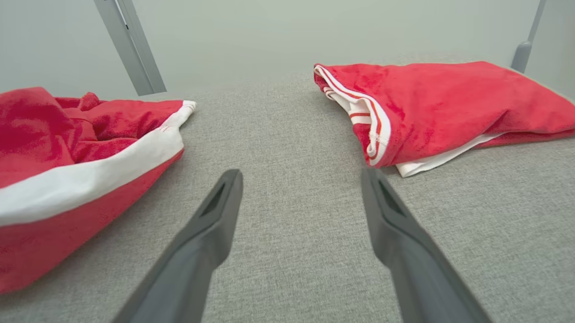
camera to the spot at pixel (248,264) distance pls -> Looks like 18.7 cm.
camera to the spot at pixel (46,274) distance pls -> Looks like 19.6 cm.
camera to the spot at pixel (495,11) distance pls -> Looks like 68.5 cm.
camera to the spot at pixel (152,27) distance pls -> Looks like 64.4 cm.
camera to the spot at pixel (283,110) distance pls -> Looks like 32.5 cm.
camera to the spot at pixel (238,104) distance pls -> Looks like 34.9 cm.
